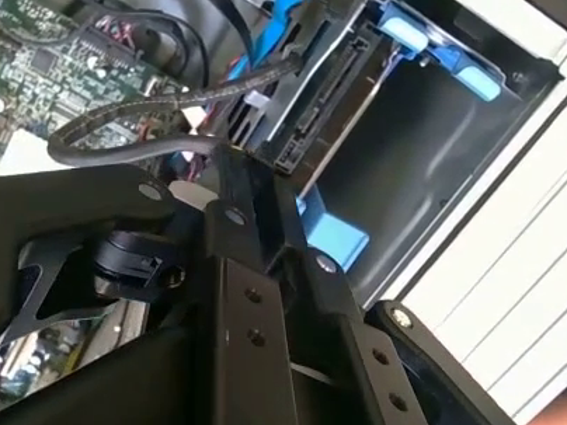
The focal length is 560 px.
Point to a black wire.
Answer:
[134,152]

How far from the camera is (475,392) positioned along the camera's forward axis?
0.10 m

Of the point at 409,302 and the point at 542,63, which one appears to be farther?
the point at 409,302

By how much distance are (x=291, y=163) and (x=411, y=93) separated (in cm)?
10.7

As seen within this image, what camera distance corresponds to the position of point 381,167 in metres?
0.28

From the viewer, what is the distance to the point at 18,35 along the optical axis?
29.9 centimetres

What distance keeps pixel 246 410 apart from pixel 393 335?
5.1 centimetres

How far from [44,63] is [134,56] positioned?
5.3 centimetres

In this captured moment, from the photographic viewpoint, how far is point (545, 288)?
1.411 feet

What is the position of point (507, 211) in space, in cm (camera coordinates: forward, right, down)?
(39.9, 15.3, -0.1)

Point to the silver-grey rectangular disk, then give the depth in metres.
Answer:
(340, 93), 0.204 metres

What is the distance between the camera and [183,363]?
8.2 cm

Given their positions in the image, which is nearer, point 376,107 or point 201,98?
point 201,98

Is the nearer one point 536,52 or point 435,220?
point 536,52

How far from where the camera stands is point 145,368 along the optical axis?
78 millimetres

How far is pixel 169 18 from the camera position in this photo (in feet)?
1.01

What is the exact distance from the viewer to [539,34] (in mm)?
181

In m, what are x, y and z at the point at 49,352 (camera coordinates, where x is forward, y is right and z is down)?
(0.386, -0.169, 0.102)
